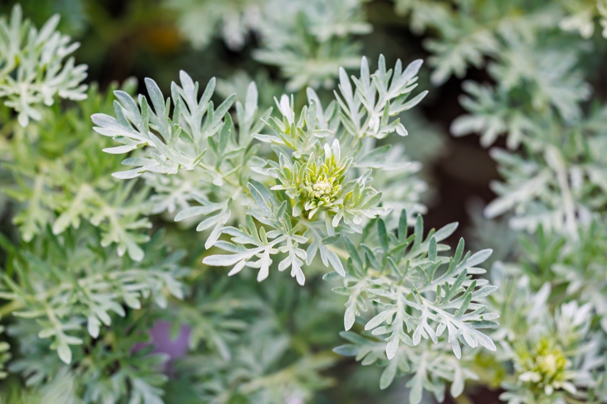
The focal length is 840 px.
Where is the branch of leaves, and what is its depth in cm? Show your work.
Pixel: (418, 288)
Endpoints: (347, 263), (496, 316)
Size in pixels = √((496 − 347)² + (316 − 263)²) = 158 px
True size ≈ 5.9 cm
Distance from the camera = focal length × true size / size in pixels = 840 × 5.9 / 158 = 31.4 cm
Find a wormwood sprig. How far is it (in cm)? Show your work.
Pixel: (314, 205)
Endpoints: (147, 84), (493, 345)
Size in pixels = √((493 − 147)² + (345 − 84)²) = 433 px
True size ≈ 16.2 cm
Distance from the camera = focal length × true size / size in pixels = 840 × 16.2 / 433 = 31.4 cm
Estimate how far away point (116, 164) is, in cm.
36.0
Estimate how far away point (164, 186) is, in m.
0.347
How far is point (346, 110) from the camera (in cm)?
31.9
